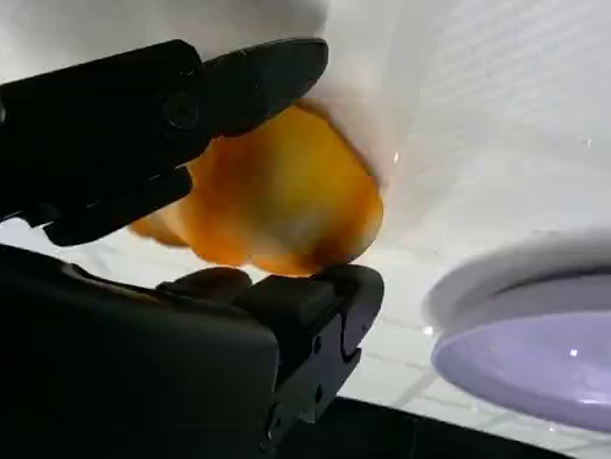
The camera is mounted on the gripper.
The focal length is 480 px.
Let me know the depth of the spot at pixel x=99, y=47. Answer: ~14.5cm
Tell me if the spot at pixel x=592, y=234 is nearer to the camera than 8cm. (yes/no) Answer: no
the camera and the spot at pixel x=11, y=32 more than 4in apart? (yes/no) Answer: yes
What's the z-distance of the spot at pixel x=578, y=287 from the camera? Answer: ~16.9cm
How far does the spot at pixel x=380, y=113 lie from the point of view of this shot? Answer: ~14.3cm
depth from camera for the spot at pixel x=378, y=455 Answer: ~78.8cm
